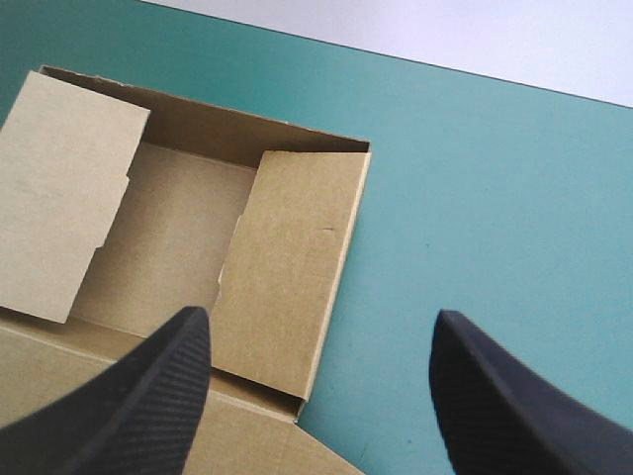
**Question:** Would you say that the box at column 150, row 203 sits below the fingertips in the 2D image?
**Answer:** No.

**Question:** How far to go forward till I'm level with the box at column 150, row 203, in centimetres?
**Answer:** About 35.6 cm.

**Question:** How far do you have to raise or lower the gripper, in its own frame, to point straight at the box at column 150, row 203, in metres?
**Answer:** The gripper should go 0.089 m down.

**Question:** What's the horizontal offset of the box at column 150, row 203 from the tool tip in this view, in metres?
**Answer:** Approximately 0.166 m to the left.

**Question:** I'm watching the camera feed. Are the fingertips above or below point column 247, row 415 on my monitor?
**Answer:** In the photo, the fingertips are above point column 247, row 415.

